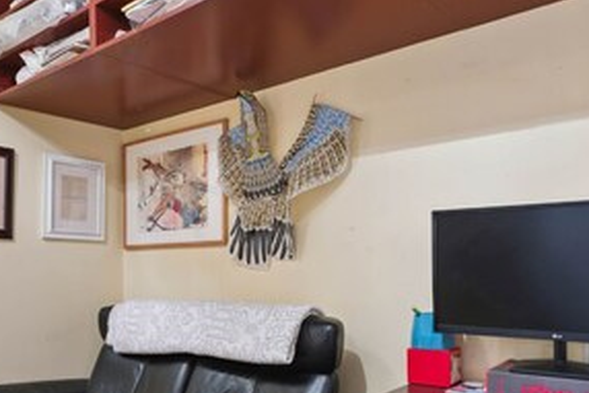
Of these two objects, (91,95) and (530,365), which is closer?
(530,365)

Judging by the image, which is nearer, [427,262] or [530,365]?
[530,365]

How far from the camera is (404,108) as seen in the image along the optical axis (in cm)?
216

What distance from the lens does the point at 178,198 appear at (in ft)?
9.01

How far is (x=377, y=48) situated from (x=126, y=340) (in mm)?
1581

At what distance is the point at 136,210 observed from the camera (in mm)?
2934

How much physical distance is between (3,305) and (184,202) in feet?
3.35

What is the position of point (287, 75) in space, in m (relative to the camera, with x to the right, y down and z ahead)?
(-0.05, -0.49, 2.40)

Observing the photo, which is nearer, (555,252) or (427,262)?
(555,252)

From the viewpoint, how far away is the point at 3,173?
251 cm

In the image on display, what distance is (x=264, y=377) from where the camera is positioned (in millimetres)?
2031

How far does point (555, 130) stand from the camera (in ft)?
6.19

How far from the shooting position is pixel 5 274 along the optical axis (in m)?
2.45

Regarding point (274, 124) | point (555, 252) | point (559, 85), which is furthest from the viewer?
point (274, 124)

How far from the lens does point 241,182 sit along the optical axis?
96.2 inches

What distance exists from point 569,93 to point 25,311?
7.84 feet

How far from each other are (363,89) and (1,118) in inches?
66.9

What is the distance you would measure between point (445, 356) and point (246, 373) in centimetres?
75

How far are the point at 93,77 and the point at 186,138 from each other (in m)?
0.59

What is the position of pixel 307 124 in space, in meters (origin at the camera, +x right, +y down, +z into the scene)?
(0.03, -0.27, 2.32)

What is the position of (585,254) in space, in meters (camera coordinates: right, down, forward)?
(0.73, 0.16, 1.57)

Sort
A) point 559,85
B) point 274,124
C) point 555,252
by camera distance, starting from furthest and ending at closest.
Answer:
point 274,124, point 559,85, point 555,252

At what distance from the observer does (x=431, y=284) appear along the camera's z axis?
1980 millimetres
